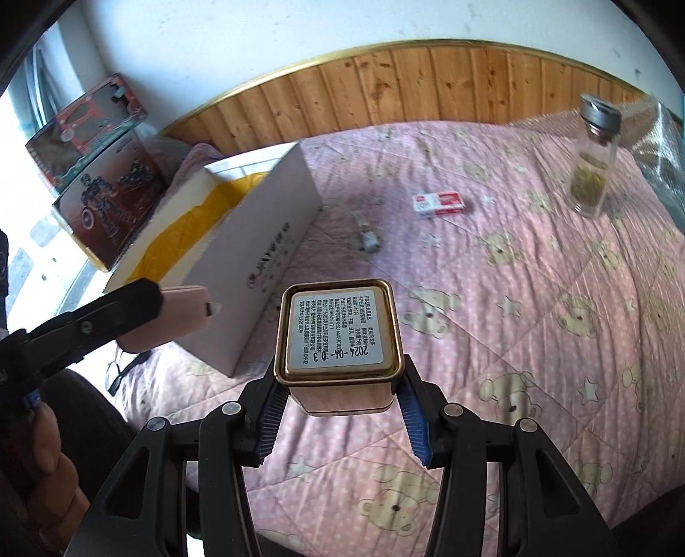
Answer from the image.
viewer distance to the tube at [368, 240] (centimeters):
33.0
3D distance between the bed at [535, 300] and the stapler at [176, 317] (centimeters):
30.9
the stapler at [176, 317] observed depth (centimeters):
10.8
the tube at [368, 240] → the surface at [348, 196] length (centimeters):
12.7
the gold tin at [338, 334] compared to the staple box at [439, 204], nearer:
gold tin
camera-to-bed at [535, 300] distance (centimeters):
22.6
the surface at [348, 196] depth (from camera) (centimeters):
41.6
viewer distance to the surface at [456, 172] (centimeters):
39.0
